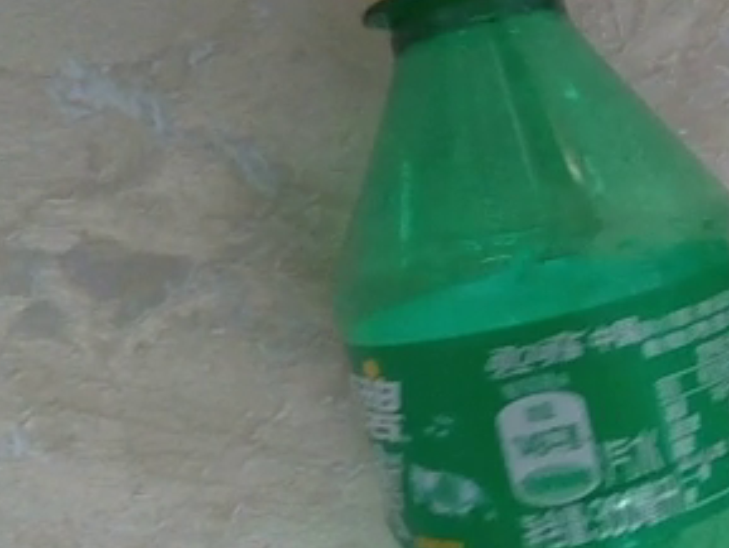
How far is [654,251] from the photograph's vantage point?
4.64 inches

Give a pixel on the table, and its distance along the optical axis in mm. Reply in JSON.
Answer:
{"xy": [31, 49], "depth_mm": 167}

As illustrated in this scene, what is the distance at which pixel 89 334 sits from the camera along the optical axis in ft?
0.56

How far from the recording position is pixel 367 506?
0.580 ft

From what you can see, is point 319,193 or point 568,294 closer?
point 568,294

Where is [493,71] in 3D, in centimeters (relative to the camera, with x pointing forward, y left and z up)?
(12.8, -1.7, 2.6)

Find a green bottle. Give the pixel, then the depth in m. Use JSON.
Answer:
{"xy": [573, 503], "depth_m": 0.117}

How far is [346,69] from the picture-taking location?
17.3 centimetres

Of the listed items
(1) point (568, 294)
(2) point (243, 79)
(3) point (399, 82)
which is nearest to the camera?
(1) point (568, 294)

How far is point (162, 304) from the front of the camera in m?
0.17

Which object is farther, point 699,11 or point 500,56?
point 699,11

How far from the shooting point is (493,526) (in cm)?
12.0

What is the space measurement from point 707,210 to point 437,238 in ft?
0.12

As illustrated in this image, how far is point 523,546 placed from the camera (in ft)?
0.39

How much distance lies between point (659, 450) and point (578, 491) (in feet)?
0.04

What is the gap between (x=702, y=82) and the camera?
18.1 centimetres

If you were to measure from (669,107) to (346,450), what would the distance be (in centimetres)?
8.7

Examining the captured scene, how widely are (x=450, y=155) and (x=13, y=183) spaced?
0.08 m

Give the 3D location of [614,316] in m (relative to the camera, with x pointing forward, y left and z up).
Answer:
(0.116, -0.030, -0.005)
